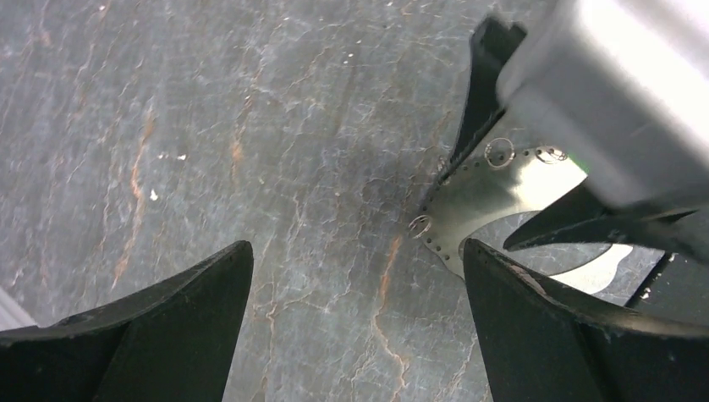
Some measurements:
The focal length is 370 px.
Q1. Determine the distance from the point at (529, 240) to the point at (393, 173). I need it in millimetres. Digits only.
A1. 140

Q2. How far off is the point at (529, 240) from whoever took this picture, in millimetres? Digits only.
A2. 186

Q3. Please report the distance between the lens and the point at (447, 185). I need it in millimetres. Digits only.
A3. 296

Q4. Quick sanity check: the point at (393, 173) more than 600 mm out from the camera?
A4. No.

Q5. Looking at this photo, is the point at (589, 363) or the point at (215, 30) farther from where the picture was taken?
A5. point at (215, 30)

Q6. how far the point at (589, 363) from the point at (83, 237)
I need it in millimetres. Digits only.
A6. 438

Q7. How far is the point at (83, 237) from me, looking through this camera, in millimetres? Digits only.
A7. 369

